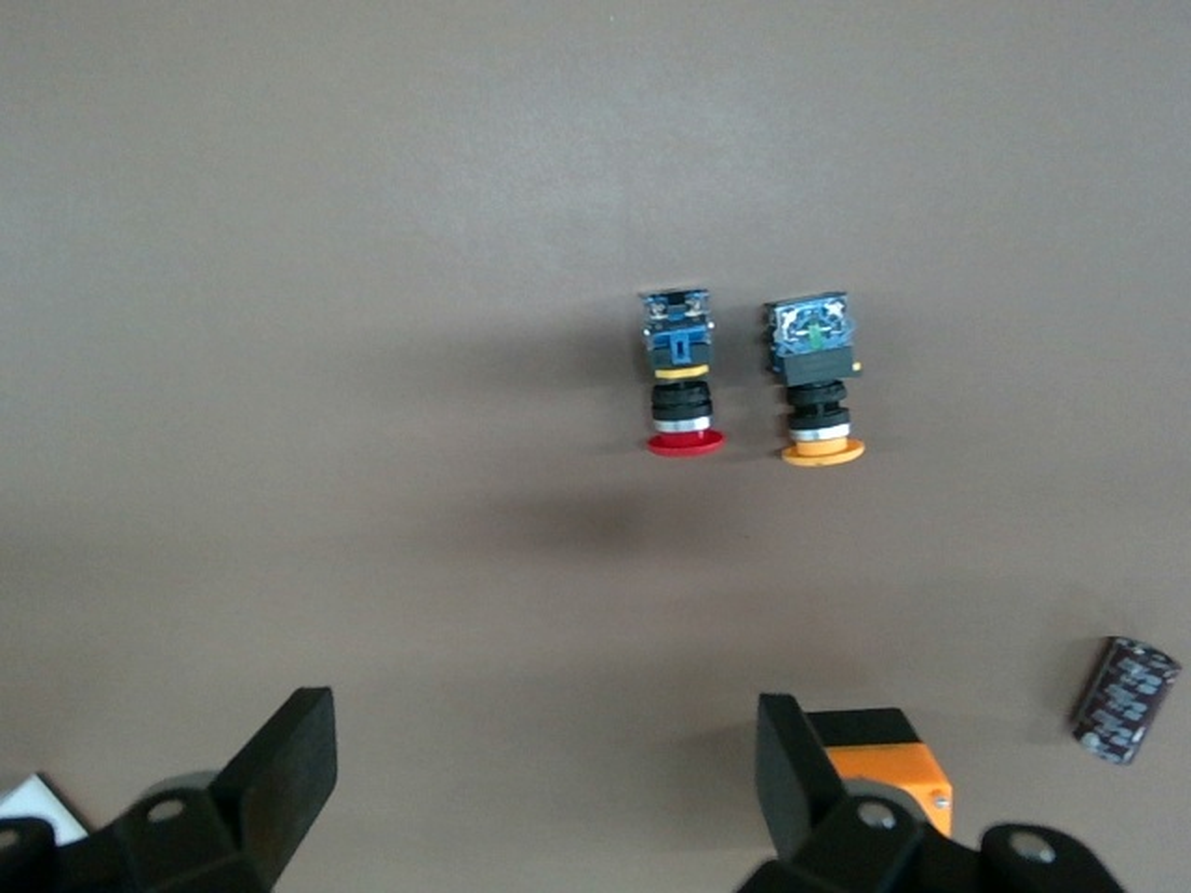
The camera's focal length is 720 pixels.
what length is the black cylinder at (1126, 700)

Around 65mm

Along the viewing direction, how far away is the black cylinder at (1126, 700)?

Around 378mm

